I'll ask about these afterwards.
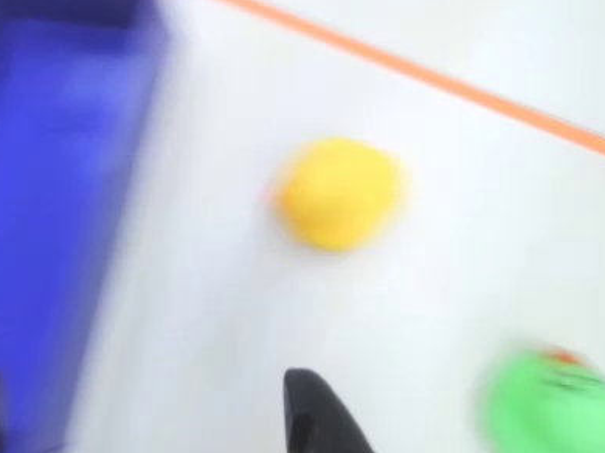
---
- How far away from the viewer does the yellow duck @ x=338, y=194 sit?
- 0.279 m.
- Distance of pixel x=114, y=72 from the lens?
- 0.330 m.
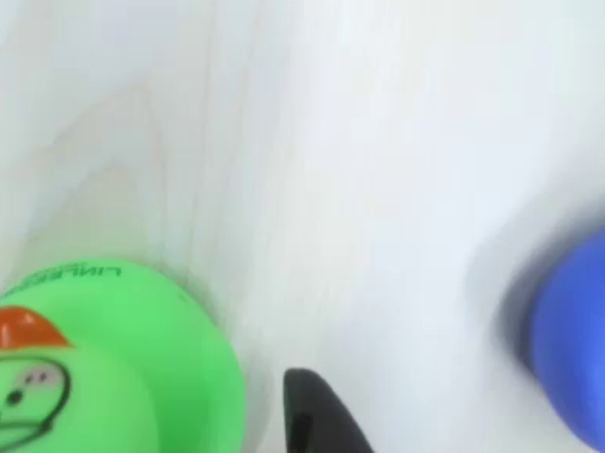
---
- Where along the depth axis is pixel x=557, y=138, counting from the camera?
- 0.162 m.
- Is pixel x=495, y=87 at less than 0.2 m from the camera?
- Yes.
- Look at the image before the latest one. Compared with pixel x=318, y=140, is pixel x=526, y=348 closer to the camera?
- Yes.
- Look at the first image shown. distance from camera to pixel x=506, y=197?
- 0.297 m.
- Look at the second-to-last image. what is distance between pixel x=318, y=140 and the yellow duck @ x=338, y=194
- 0.048 m.
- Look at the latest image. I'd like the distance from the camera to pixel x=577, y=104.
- 0.163 m.
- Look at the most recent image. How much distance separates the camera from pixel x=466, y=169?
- 0.155 m.
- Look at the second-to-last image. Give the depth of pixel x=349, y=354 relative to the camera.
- 0.263 m.
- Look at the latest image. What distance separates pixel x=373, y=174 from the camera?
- 0.149 m.
